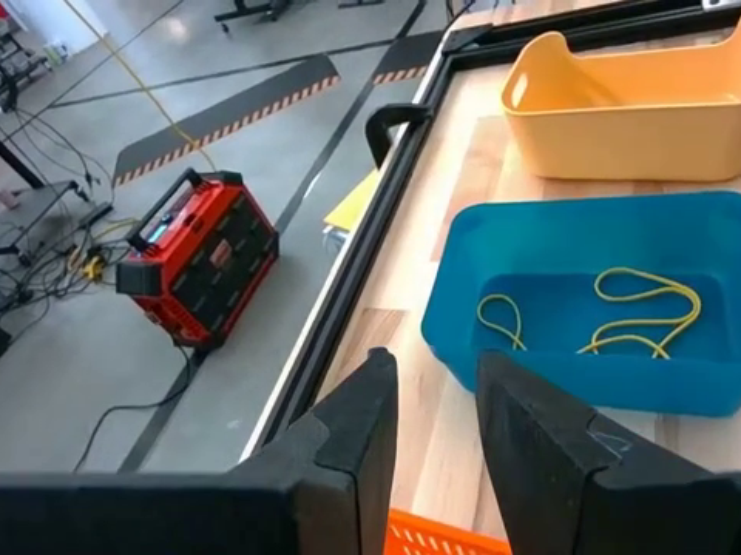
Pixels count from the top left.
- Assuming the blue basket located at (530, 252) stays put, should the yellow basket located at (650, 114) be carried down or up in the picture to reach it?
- Down
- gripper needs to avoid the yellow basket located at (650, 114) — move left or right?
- Left
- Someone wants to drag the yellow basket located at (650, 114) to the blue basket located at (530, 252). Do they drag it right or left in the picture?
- Left
